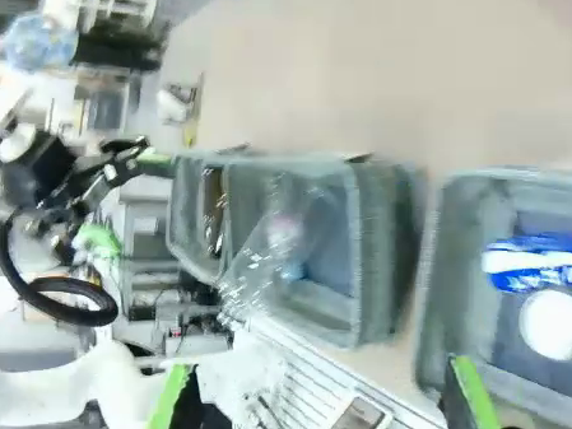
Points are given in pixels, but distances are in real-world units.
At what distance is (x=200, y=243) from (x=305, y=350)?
32.4 centimetres

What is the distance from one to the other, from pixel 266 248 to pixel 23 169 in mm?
412

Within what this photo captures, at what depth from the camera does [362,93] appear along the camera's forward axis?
61.1 centimetres

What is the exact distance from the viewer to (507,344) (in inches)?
16.01

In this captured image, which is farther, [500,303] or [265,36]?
[265,36]

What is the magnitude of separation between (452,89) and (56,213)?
43.7 centimetres

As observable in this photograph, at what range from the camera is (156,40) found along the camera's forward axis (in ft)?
14.21

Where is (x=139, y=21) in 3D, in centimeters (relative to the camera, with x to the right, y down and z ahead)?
(-173.1, -227.4, 488.2)

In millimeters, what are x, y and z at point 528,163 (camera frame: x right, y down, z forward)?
(235, -52, 404)

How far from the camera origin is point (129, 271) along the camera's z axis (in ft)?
7.45

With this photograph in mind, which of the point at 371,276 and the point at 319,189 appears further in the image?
the point at 319,189

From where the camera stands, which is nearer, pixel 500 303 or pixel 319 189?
pixel 500 303

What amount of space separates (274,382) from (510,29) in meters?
0.86

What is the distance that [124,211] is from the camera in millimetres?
2267

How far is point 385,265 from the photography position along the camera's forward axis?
19.21 inches

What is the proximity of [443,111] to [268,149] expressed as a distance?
0.38 metres

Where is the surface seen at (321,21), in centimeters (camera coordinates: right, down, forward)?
(5.4, -31.3, 69.5)

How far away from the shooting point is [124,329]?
2448 millimetres

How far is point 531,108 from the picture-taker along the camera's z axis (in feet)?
1.31

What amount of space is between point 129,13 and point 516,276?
541.4 centimetres

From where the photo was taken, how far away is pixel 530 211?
39.2 centimetres

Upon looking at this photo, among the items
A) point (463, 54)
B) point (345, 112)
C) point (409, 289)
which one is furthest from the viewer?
point (345, 112)

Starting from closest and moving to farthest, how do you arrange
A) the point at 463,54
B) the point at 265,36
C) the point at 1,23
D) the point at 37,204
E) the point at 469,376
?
the point at 469,376 < the point at 37,204 < the point at 463,54 < the point at 265,36 < the point at 1,23
